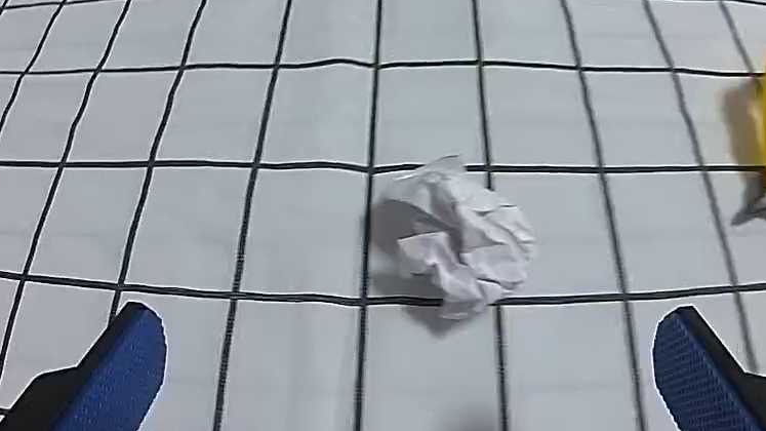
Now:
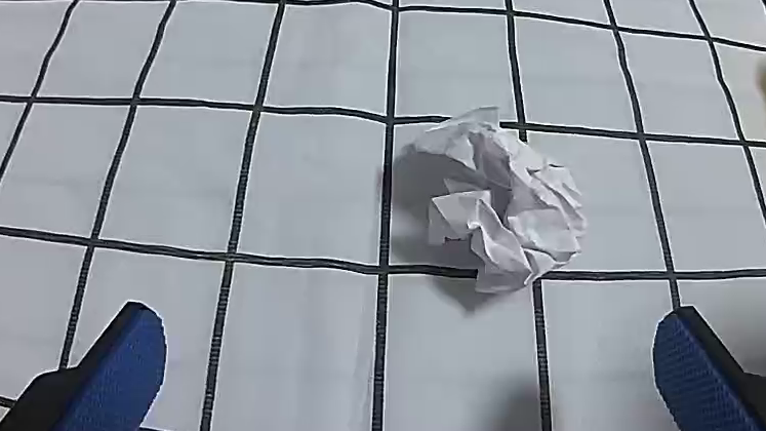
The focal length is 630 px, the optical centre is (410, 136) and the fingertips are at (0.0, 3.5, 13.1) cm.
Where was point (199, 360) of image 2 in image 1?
[208, 383]
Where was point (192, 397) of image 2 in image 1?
[203, 419]
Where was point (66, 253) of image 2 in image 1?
[97, 297]
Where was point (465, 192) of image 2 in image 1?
[427, 234]
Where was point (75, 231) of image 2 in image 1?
[104, 278]
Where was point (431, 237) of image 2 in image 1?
[402, 272]
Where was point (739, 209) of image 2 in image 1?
[695, 232]
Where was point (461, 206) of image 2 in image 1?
[422, 246]
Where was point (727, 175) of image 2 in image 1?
[685, 200]
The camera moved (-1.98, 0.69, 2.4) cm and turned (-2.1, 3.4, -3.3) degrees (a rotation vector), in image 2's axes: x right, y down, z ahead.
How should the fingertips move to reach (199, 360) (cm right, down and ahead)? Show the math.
Match in image 1: (208, 383)
Lens distortion: too large to triangulate
Depth by eye ≈ 13.4 cm
Right of the camera ≈ -4.9 cm
Down from the camera ≈ 5.2 cm
From the fingertips = (right, down, depth) - fingertips = (-4.9, 5.2, 13.4) - (0.0, 3.5, 13.1) = (-4.9, 1.7, 0.3) cm
Would closing now pinch that exact spot? no
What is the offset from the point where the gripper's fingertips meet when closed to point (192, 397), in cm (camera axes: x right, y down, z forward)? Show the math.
Match in image 1: (203, 419)
Lens distortion: too large to triangulate
Depth by eye ≈ 12.9 cm
Right of the camera ≈ -5.0 cm
Down from the camera ≈ 6.0 cm
From the fingertips = (right, down, depth) - fingertips = (-5.0, 6.0, 12.9) - (0.0, 3.5, 13.1) = (-5.0, 2.5, -0.2) cm
Would closing now pinch that exact spot? no
